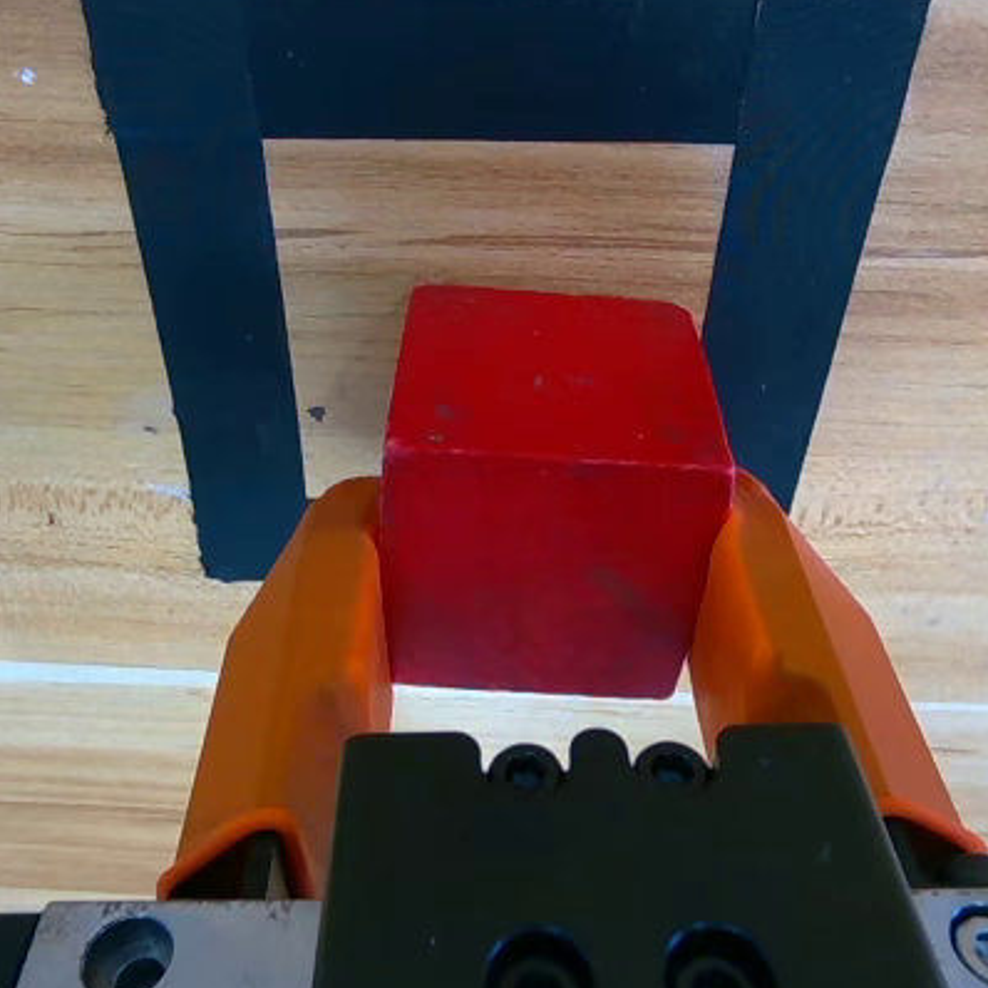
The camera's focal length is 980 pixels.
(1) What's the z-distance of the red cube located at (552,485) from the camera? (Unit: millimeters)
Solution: About 115 millimeters
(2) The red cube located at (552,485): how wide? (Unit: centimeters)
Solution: About 4.1 centimeters
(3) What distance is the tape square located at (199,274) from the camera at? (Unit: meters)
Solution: About 0.143 meters
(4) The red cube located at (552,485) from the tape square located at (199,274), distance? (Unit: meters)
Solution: About 0.064 meters
